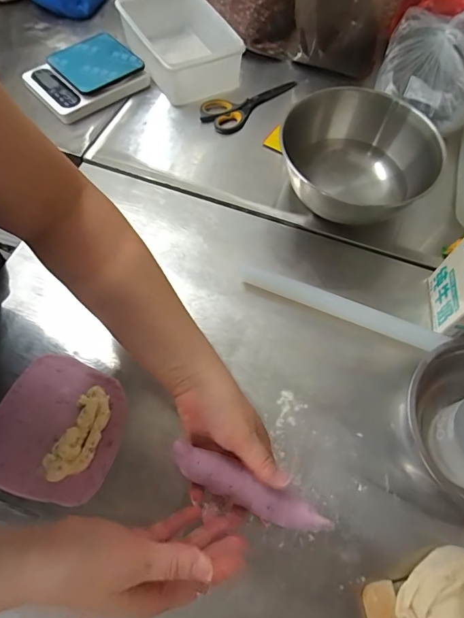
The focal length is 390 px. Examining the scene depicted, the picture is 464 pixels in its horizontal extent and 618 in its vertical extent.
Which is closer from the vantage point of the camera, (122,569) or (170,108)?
(122,569)

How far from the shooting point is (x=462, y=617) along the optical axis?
13.05 inches

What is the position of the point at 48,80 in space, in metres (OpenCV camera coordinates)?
(-0.306, -0.383, 0.668)

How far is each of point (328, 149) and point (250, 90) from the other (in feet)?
0.994

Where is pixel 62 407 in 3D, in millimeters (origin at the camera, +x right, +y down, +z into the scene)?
(-189, 110, 455)

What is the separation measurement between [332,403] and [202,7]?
71.3 centimetres

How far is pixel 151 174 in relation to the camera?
61.1 centimetres

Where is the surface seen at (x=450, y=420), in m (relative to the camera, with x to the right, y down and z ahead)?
(0.220, 0.112, 0.391)

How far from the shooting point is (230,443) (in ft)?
1.123

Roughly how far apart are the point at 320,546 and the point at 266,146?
0.562 metres

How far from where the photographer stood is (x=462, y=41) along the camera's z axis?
589 millimetres

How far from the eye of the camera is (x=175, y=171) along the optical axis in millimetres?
613

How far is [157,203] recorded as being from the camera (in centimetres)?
59.2

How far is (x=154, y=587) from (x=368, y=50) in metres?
0.804

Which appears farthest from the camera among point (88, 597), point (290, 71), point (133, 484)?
point (290, 71)

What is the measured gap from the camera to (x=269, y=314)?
1.660 ft

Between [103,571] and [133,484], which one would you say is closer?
[103,571]

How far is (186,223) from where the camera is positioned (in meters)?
0.576

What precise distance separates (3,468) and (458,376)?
517 millimetres

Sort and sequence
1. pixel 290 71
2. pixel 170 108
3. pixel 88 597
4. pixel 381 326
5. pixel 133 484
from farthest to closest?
pixel 290 71, pixel 170 108, pixel 381 326, pixel 133 484, pixel 88 597

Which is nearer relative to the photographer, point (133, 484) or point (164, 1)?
point (133, 484)

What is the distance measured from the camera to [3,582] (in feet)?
0.817

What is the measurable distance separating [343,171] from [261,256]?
0.632 ft
